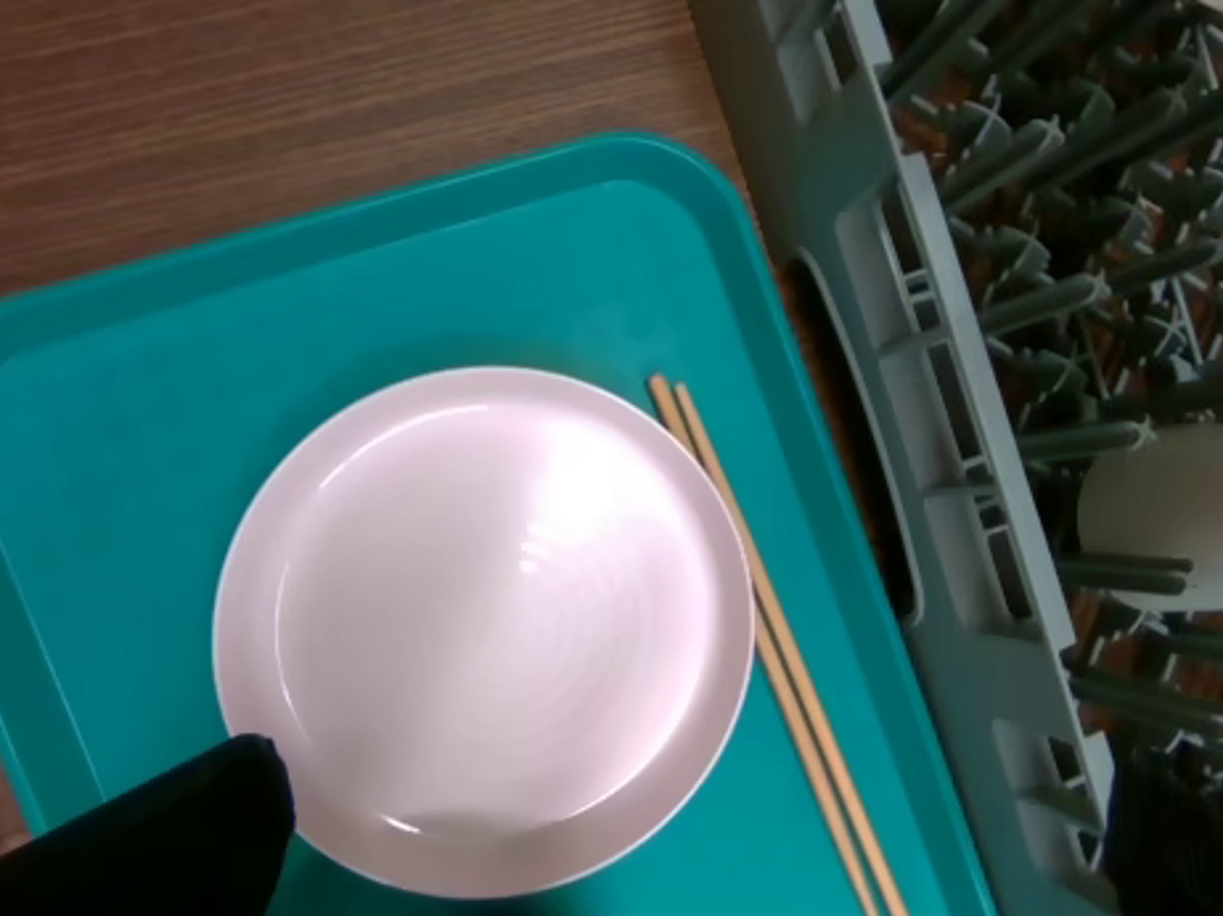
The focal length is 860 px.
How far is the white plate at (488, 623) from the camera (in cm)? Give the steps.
True size ≈ 18.6 cm
Edge pixels: (343, 412), (632, 850)
Size in pixels = √((632 - 343)² + (850 - 412)²) = 525 px
Distance = focal length × true size / size in pixels = 860 × 18.6 / 525 = 30.5 cm
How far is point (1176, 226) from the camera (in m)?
0.385
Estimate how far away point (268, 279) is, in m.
0.311
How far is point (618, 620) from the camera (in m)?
0.330
